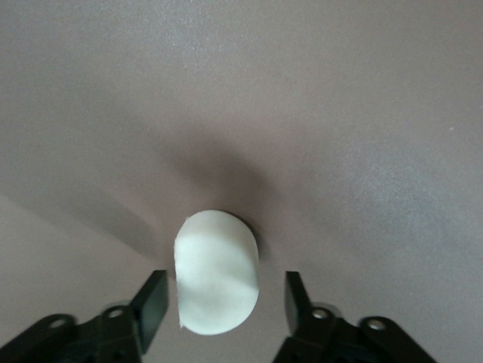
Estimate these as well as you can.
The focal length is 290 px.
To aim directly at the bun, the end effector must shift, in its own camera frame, up.
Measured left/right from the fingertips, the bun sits 2 mm to the left.
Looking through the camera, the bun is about 140 mm away.
